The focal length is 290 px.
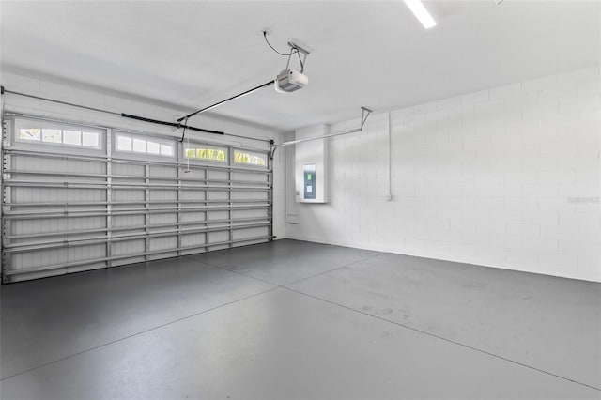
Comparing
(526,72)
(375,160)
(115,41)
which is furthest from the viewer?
(375,160)

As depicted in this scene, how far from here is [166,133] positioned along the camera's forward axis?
5.86 m

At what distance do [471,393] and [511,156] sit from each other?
4.33 metres

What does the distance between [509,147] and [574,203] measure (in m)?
1.21

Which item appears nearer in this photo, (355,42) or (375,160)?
(355,42)

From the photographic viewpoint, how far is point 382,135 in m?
6.39

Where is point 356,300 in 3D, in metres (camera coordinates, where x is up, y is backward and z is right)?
(-1.20, -3.42, 0.67)

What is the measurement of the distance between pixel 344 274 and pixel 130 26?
4.21 m

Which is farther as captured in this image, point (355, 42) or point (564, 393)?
point (355, 42)

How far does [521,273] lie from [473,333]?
2760 millimetres

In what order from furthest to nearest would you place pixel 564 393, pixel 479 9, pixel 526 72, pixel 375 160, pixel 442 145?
pixel 375 160 > pixel 442 145 > pixel 526 72 > pixel 479 9 > pixel 564 393

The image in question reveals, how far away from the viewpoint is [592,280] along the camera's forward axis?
13.6ft

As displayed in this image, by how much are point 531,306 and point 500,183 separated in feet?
7.88

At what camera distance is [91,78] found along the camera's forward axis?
4336mm

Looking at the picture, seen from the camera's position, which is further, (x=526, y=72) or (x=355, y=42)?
(x=526, y=72)

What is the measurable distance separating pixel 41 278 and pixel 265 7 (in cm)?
506

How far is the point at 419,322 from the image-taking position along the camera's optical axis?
281cm

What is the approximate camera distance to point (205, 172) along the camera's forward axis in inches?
256

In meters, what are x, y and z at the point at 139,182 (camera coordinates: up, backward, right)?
(0.33, -5.47, -3.08)

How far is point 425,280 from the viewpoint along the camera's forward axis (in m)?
4.22

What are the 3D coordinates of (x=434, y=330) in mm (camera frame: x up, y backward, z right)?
(-1206, -2650, 1241)

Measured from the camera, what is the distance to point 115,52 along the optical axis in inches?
141

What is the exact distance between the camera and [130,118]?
5.32 metres
